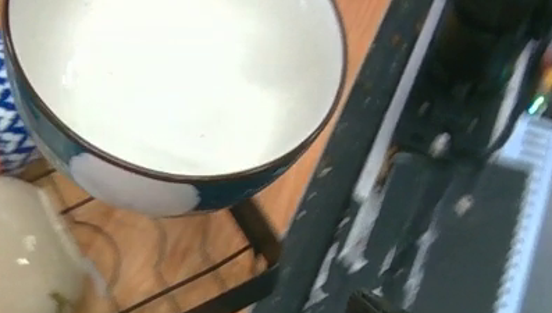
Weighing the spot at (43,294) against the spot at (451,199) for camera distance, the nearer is the spot at (43,294).
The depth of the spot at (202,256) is 40.8 centimetres.
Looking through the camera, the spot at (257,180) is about 18.4 centimetres away.
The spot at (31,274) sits 30.2 centimetres from the camera.
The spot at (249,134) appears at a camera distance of 22.4 centimetres.
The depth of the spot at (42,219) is 32.1 centimetres.
